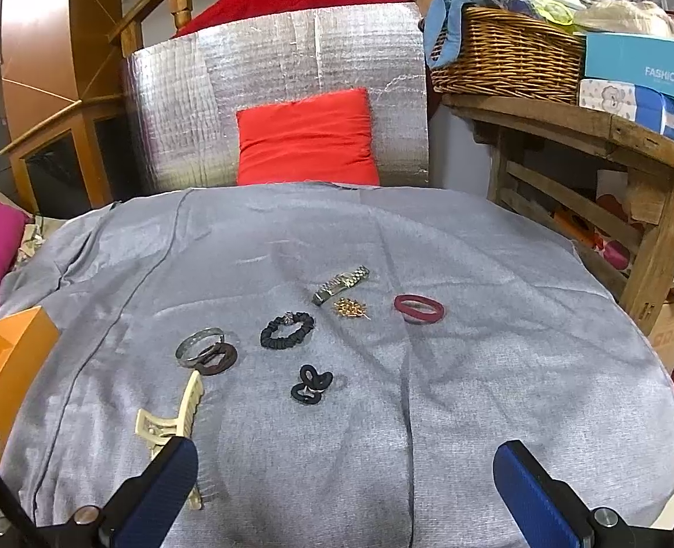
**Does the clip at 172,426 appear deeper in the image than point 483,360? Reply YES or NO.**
NO

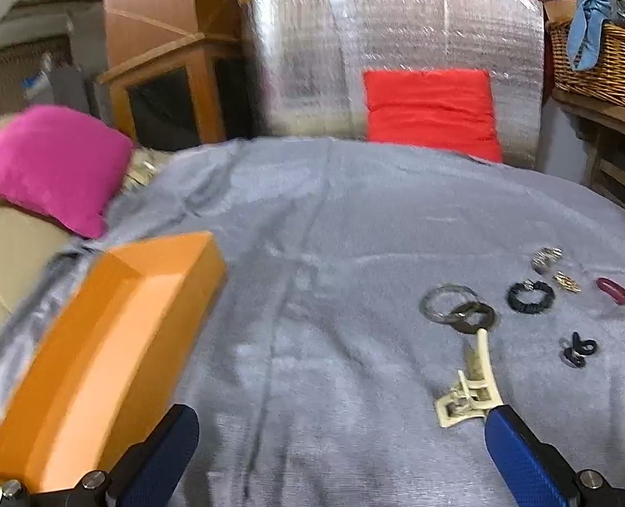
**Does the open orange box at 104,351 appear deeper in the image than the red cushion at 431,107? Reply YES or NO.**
NO

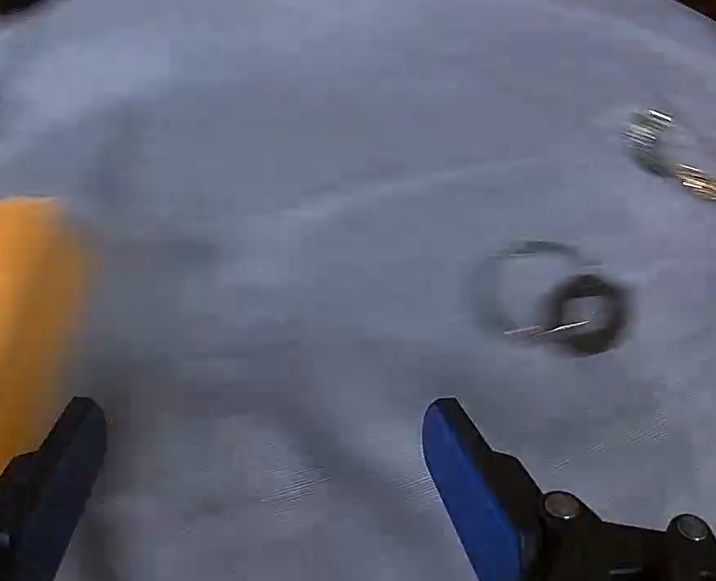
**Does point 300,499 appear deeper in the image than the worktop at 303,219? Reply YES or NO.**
NO

